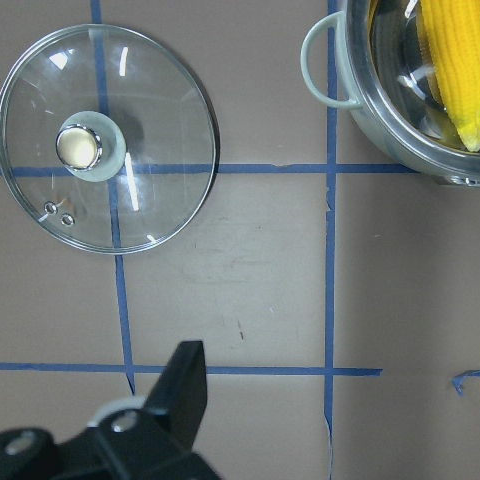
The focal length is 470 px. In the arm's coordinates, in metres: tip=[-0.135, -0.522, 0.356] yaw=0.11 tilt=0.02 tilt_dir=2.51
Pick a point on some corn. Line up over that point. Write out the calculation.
Corn: pixel (453, 25)
Going straight down, the gripper lands at: (334, 211)
Offset right in the image ≈ 0.095 m
Offset up in the image ≈ 0.163 m
Image right, in the arm's axes = (cos(yaw), sin(yaw)) = (cos(0.11), sin(0.11)) = (0.994, 0.110)
Image up, in the arm's axes = (-sin(yaw), cos(yaw)) = (-0.110, 0.994)
Move = offset right × image right + offset up × image up = 0.095 × (0.994, 0.110) + 0.163 × (-0.110, 0.994) = (0.076, 0.172) m
Target = tip + move = (-0.135, -0.522) + (0.076, 0.172) = (-0.059, -0.350) m
Distance to move = √(0.076² + 0.172²) = 0.188 m
Lined up to begin with (within 0.02 m)? 0.188 ≥ 0.02, so no
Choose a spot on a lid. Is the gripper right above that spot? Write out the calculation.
Lid: pixel (106, 132)
Going straight down, the gripper lands at: (334, 211)
Offset right in the image ≈ -0.221 m
Offset up in the image ≈ 0.087 m
Image right, in the arm's axes = (cos(yaw), sin(yaw)) = (cos(0.11), sin(0.11)) = (0.994, 0.110)
Image up, in the arm's axes = (-sin(yaw), cos(yaw)) = (-0.110, 0.994)
Move = offset right × image right + offset up × image up = -0.221 × (0.994, 0.110) + 0.087 × (-0.110, 0.994) = (-0.229, 0.062) m
Target = tip + move = (-0.135, -0.522) + (-0.229, 0.062) = (-0.364, -0.460) m
Distance to move = √((-0.229)² + 0.062²) = 0.237 m
Lined up (within 0.02 m)? 0.237 ≥ 0.02, so no
